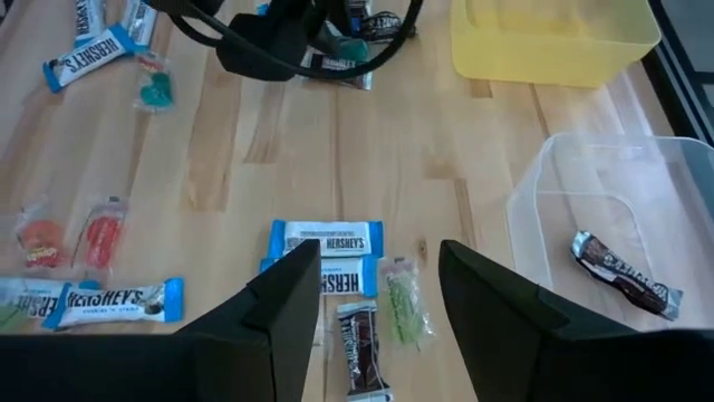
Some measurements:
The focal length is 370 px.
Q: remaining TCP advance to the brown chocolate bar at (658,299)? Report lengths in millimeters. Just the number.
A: 138
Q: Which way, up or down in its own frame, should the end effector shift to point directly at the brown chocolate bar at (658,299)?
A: down
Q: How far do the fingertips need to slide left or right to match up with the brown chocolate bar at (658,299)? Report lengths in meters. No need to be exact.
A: right 0.22
